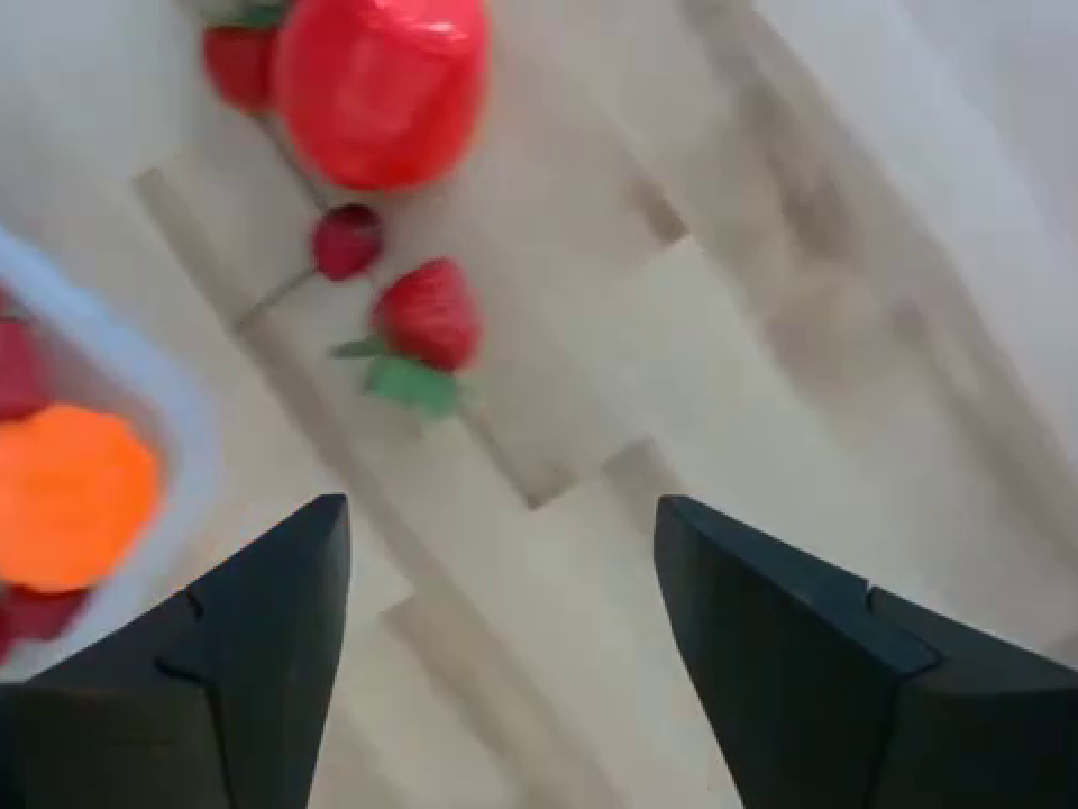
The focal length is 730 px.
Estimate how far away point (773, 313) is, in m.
0.222
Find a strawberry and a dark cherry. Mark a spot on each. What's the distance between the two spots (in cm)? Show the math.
Strawberry: pixel (427, 315), depth ≈ 19.7 cm
Dark cherry: pixel (344, 239), depth ≈ 20.6 cm
Difference in the image plane ≈ 3.3 cm
Depth difference = 20.6 − 19.7 = 0.9 cm
Distance = √(difference in the image plane² + depth difference²) = √(3.3² + 0.9²) = 3.4 cm
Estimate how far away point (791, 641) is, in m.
0.074
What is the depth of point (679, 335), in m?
0.223
